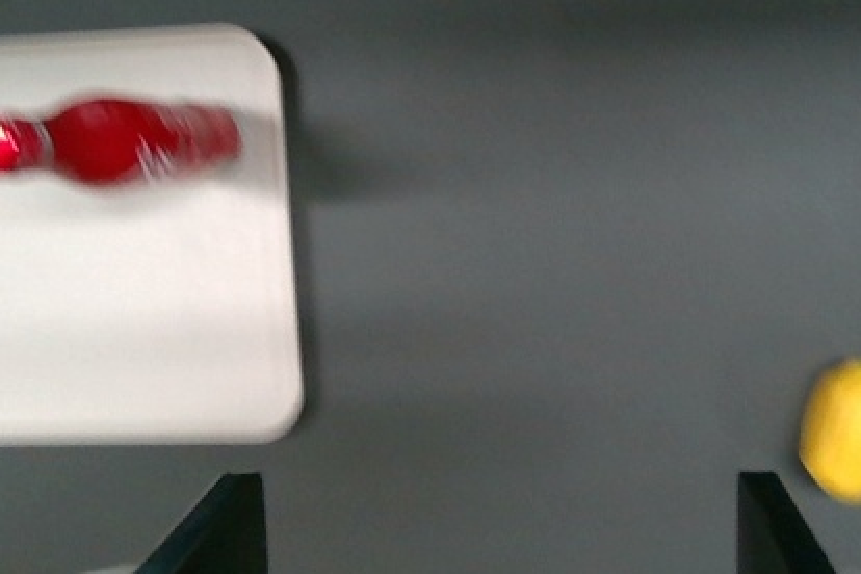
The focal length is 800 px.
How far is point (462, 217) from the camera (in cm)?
50.9
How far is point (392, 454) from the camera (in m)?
0.527
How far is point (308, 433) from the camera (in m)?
0.529
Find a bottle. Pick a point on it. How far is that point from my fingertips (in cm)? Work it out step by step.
Where the fingertips would meet: pixel (491, 488), depth ≈ 15.5 cm
Bottle: pixel (105, 140), depth ≈ 38.6 cm
Forward = object depth − fingertip depth = 38.6 − 15.5 = 23.1 cm
Right of the fingertips ≈ -20.2 cm
Down from the fingertips ≈ -8.9 cm
Distance = √(forward² + right² + down²) = √(23.1² + (-20.2)² + (-8.9)²) = 32.0 cm
